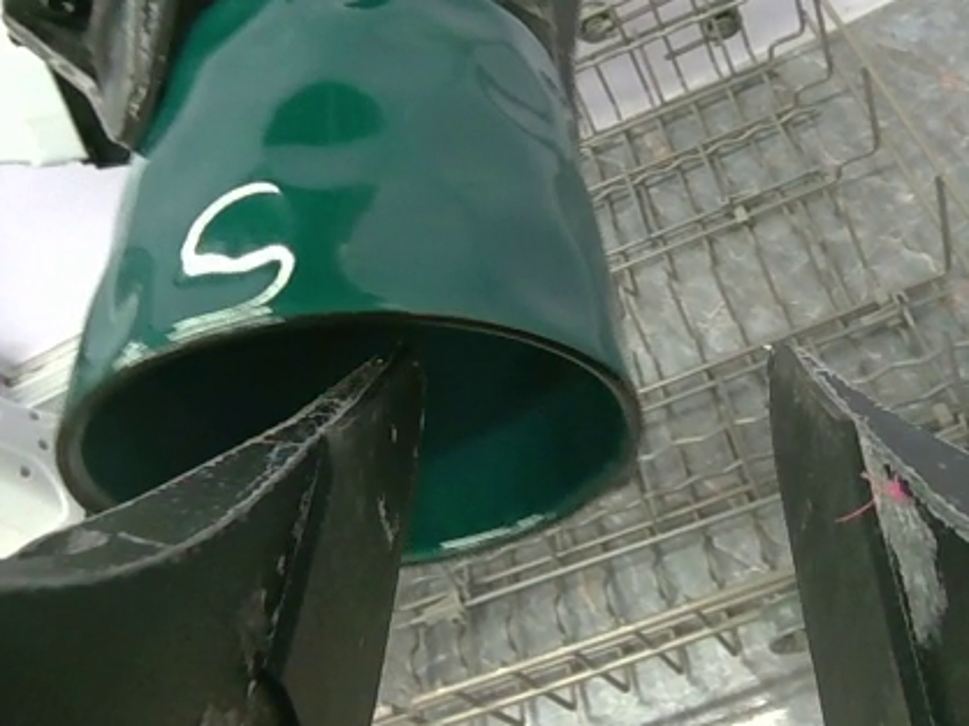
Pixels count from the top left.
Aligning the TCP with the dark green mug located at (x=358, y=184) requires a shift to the left.
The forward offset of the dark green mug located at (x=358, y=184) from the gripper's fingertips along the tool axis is 0.6 cm.
